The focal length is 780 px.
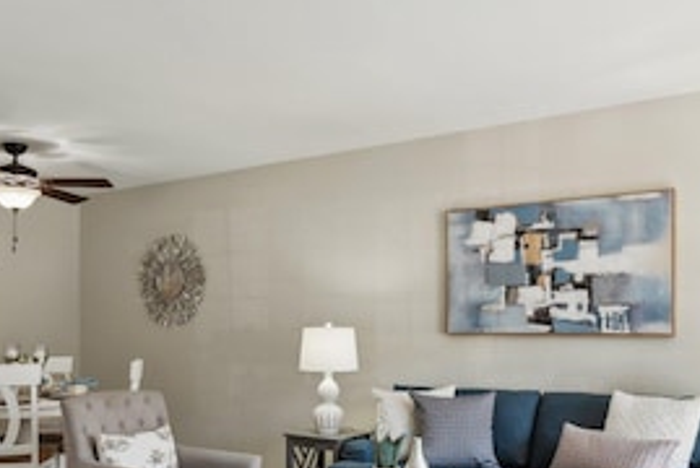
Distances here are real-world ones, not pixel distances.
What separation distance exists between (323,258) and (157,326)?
173 centimetres

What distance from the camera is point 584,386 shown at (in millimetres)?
4398

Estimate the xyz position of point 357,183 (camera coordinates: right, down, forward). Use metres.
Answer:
(0.03, -0.32, 5.37)

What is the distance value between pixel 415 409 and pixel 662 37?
83.8 inches

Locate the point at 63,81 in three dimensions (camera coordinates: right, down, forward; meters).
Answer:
(-1.43, -0.74, 3.93)

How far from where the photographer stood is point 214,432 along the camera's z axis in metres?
5.83

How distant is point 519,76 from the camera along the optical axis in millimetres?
4028

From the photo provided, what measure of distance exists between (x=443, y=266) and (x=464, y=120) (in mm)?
876

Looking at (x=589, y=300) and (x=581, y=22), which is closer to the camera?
(x=581, y=22)

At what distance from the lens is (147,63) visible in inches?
146

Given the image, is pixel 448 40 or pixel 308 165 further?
pixel 308 165

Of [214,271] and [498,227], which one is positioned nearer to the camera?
[498,227]

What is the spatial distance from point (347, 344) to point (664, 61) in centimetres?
224

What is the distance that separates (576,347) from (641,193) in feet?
2.91

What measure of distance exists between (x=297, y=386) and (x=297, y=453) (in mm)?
787

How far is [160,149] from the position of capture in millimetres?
5325

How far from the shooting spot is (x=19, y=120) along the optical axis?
4.61m

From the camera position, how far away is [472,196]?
4923 millimetres

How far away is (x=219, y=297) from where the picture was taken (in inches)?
233

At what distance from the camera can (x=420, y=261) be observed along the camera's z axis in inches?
199

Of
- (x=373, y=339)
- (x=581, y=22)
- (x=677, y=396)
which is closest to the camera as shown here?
(x=581, y=22)

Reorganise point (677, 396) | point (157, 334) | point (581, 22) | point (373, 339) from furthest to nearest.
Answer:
point (157, 334), point (373, 339), point (677, 396), point (581, 22)

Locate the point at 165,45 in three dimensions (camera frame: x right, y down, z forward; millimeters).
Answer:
(-816, -803, 3500)
